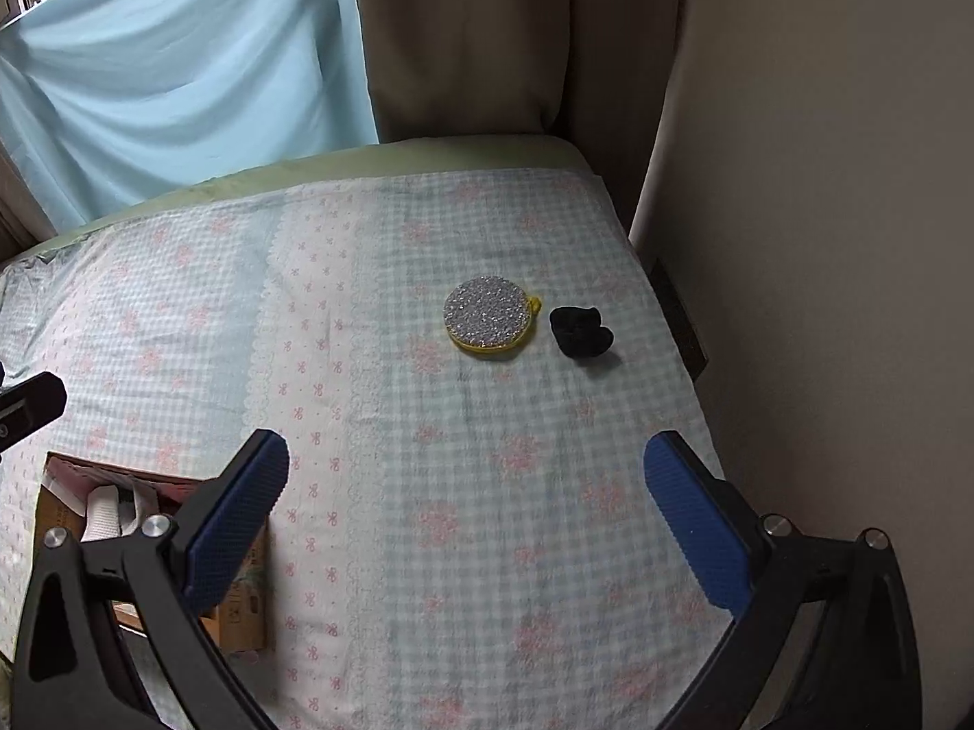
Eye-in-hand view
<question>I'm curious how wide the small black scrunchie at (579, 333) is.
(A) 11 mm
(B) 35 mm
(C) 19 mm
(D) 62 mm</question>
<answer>(D)</answer>
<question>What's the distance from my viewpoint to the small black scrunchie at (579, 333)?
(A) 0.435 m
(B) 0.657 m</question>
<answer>(A)</answer>
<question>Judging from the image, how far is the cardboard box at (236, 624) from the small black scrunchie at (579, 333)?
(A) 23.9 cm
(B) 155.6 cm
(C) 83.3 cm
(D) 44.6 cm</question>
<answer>(D)</answer>
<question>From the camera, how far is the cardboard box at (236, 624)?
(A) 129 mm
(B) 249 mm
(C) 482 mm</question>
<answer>(B)</answer>
